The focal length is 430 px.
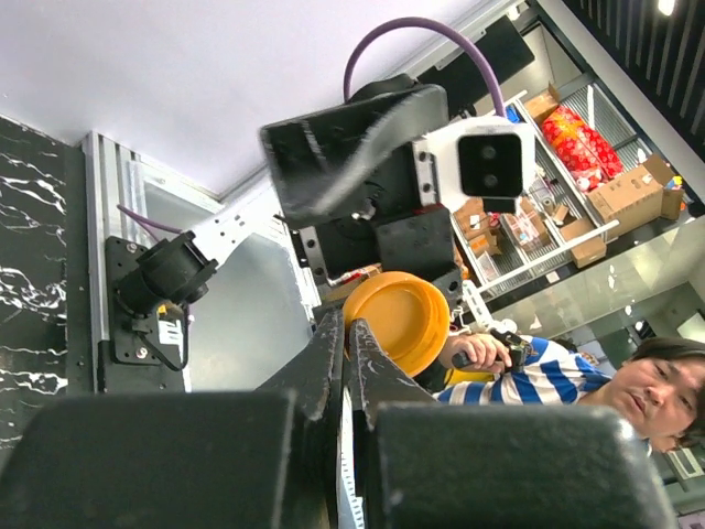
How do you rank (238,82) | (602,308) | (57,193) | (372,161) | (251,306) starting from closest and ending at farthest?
(372,161)
(57,193)
(238,82)
(251,306)
(602,308)

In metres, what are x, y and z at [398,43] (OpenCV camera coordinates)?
(0.080, -0.409, 0.775)

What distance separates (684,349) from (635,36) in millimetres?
3518

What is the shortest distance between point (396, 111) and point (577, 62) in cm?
444.6

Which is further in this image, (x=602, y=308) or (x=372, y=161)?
(x=602, y=308)

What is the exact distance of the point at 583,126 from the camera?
3425 mm

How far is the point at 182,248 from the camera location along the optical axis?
542 millimetres

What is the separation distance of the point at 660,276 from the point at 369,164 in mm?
4713

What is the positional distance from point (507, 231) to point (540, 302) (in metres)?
0.706

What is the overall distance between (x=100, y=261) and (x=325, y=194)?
1.807 ft

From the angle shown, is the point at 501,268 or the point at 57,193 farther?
the point at 501,268

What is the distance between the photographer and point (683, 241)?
3479 mm

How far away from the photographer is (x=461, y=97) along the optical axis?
87.4cm

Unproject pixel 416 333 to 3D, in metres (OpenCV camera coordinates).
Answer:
(0.023, 0.024, 0.160)

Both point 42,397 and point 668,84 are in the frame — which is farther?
point 668,84

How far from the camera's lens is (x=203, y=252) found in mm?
553

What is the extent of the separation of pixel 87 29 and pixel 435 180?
58.8 cm

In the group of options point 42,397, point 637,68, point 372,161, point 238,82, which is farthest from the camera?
point 637,68

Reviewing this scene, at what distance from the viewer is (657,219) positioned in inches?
132.69

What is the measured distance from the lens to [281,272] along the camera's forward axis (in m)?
1.027

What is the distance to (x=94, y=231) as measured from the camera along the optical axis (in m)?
0.624

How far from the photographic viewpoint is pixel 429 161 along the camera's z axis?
0.863 feet

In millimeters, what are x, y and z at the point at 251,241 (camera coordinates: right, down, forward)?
(-233, -60, 977)
